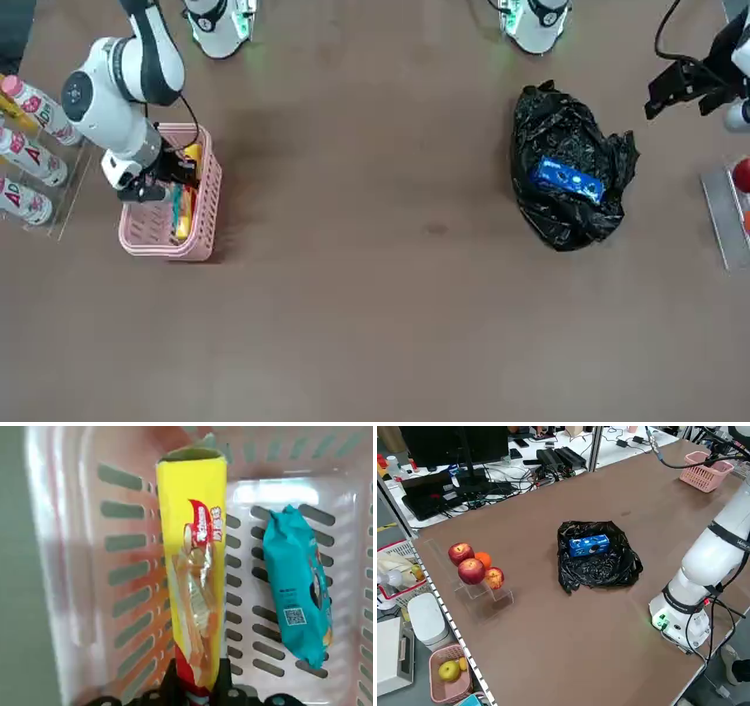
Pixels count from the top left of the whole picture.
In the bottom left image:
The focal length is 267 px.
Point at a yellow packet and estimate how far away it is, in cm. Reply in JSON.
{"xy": [194, 589], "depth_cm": 12.3}
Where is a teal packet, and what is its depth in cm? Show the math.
Pixel: (299, 593)
Endpoints: (282, 511), (317, 668)
Apparent size = √((317 − 282)² + (668 − 511)²) = 161 px
Physical size ≈ 12.5 cm
Distance from the camera = focal length × physical size ÷ apparent size = 267 × 12.5 ÷ 161 = 20.7 cm
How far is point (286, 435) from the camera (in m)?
0.161
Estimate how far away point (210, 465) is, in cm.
12.3
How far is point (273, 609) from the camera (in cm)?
25.1
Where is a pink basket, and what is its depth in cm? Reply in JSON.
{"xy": [57, 582], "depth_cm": 10.4}
